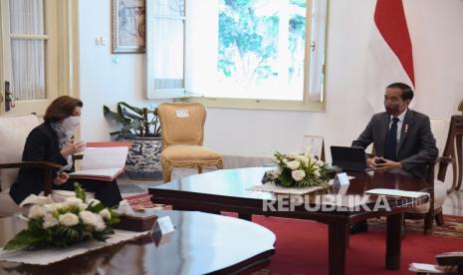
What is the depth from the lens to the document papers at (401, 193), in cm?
445.7
